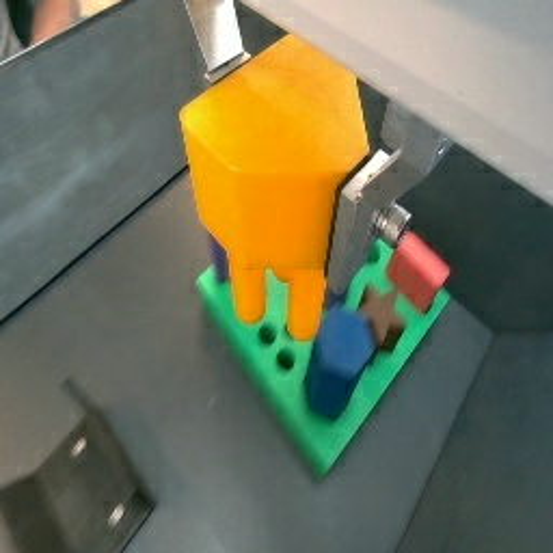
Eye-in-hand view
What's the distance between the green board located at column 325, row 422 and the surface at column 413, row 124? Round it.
0.31 metres

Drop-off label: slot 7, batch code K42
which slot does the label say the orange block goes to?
The label says it goes to slot 7.

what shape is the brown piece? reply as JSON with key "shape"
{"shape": "star"}

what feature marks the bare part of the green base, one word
Holes

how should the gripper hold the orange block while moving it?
Firmly, by its opposite sides

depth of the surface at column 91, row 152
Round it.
0.51 metres

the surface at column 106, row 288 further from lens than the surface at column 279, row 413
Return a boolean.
True

